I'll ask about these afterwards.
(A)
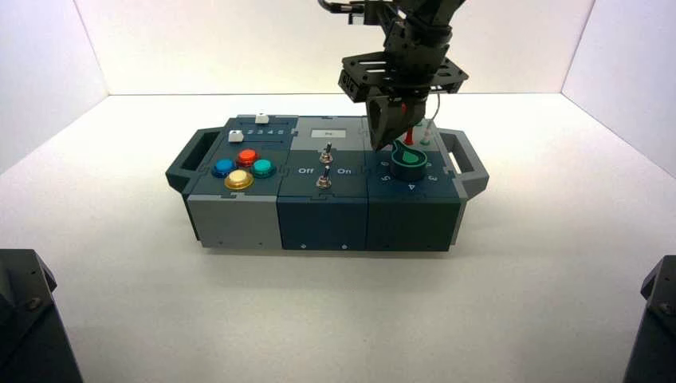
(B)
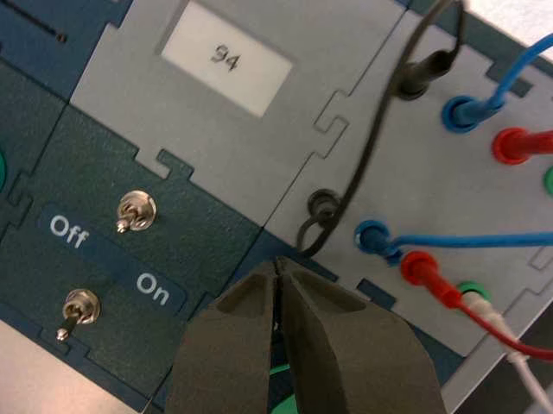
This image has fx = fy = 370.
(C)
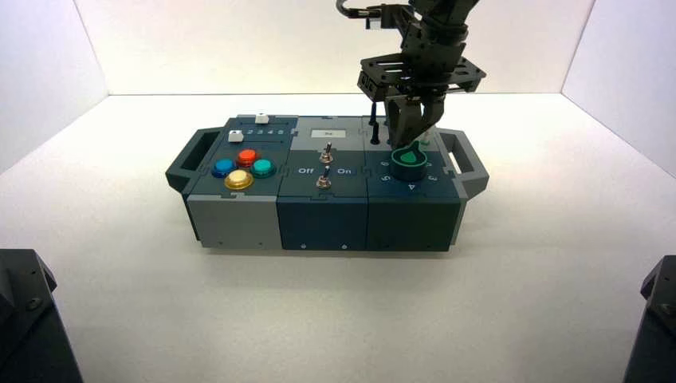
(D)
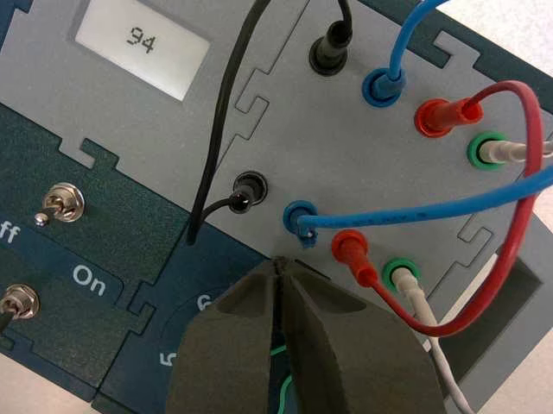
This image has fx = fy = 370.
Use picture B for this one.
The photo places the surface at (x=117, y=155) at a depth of 15.1 cm.
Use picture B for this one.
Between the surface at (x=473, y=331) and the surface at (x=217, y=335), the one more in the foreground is the surface at (x=217, y=335).
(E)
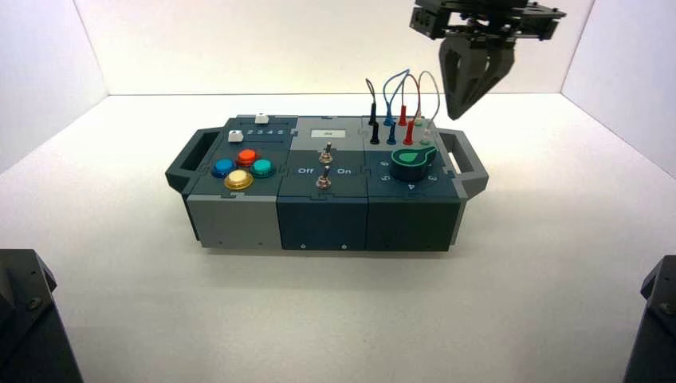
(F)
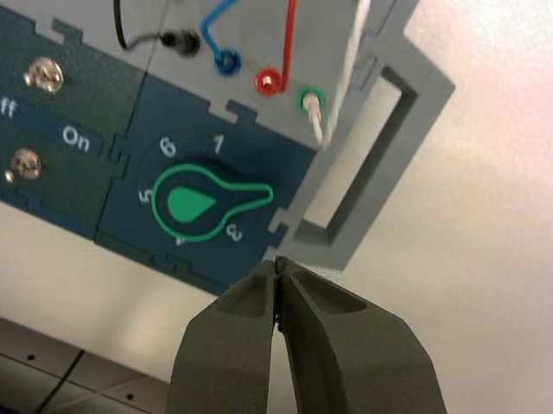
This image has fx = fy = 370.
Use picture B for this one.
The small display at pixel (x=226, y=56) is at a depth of 14.4 cm.
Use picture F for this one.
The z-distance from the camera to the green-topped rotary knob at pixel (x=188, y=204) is 19.0 cm.
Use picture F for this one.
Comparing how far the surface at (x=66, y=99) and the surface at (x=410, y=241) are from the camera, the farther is the surface at (x=410, y=241).
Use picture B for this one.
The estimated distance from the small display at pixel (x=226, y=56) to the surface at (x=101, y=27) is 5.3 cm.
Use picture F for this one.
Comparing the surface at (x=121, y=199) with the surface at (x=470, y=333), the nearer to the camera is the surface at (x=121, y=199).
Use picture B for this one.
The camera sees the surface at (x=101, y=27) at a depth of 14.5 cm.
